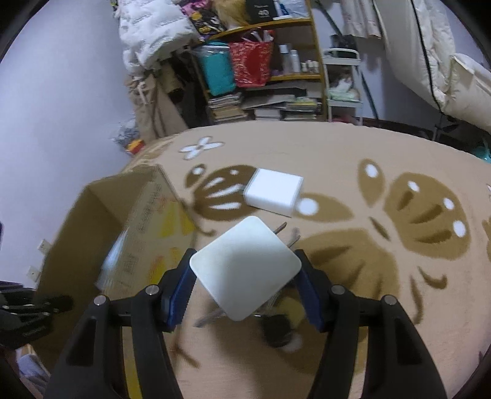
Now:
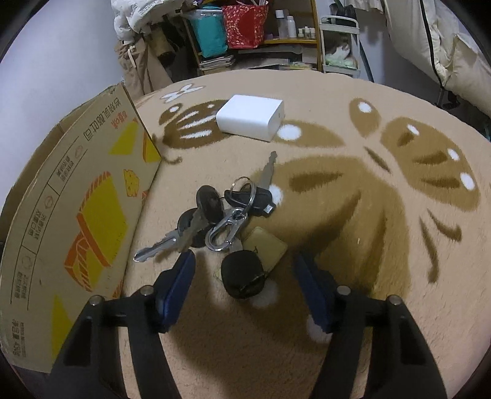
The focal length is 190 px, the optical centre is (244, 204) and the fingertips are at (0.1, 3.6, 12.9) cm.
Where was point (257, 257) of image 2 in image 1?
[286, 318]
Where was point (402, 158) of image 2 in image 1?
[401, 223]
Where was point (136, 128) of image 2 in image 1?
[174, 207]
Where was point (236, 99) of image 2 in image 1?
[262, 177]
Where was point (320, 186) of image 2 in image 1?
[332, 259]
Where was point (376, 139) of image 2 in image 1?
[380, 207]
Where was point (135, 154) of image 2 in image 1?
[176, 232]
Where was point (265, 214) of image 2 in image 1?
[291, 283]
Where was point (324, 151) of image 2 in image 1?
[336, 226]
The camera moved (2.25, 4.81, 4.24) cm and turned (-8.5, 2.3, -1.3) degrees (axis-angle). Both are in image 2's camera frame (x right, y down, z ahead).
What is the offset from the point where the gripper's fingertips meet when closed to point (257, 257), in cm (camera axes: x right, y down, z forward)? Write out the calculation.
In image 1: (286, 318)
Lens distortion: too large to triangulate
Depth ≈ 11.8 cm
Right of the camera = (x - centre x) × depth / focal length = (257 - 244) × 11.8 / 190 = 0.8 cm
Down from the camera = (y - centre y) × depth / focal length = (257 - 204) × 11.8 / 190 = 3.3 cm
From the fingertips = (right, down, depth) - fingertips = (0.8, 3.3, 11.8) - (0.1, 3.6, 12.9) = (0.7, -0.3, -1.1) cm
Between the fingers? yes
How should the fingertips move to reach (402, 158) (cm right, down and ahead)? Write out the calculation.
In image 1: (401, 223)
Lens distortion: too large to triangulate
Depth ≈ 14.2 cm
Right of the camera ≈ 16.6 cm
Down from the camera ≈ -4.7 cm
From the fingertips = (right, down, depth) - fingertips = (16.6, -4.7, 14.2) - (0.1, 3.6, 12.9) = (16.5, -8.3, 1.3) cm
Between the fingers? no
